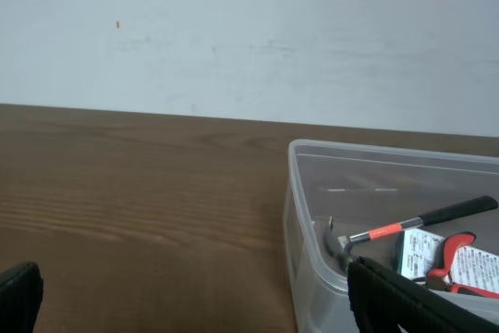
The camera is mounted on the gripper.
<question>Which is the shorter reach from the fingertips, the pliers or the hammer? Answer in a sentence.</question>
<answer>Closer one's the hammer.</answer>
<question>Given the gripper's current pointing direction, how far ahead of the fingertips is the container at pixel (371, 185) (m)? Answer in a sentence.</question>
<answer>It's 0.227 meters.</answer>
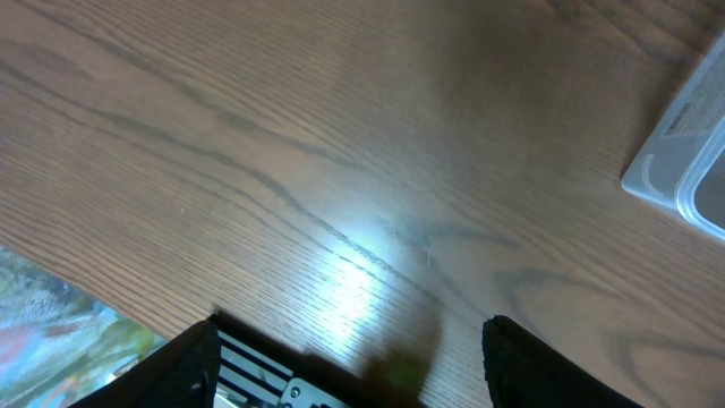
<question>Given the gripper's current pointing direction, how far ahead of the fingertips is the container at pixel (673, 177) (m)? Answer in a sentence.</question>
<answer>It's 0.143 meters.</answer>
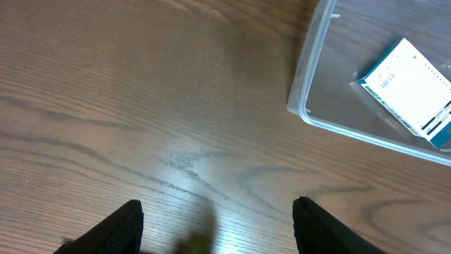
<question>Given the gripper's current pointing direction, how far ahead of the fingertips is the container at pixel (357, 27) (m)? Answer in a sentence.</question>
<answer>It's 0.291 meters.</answer>
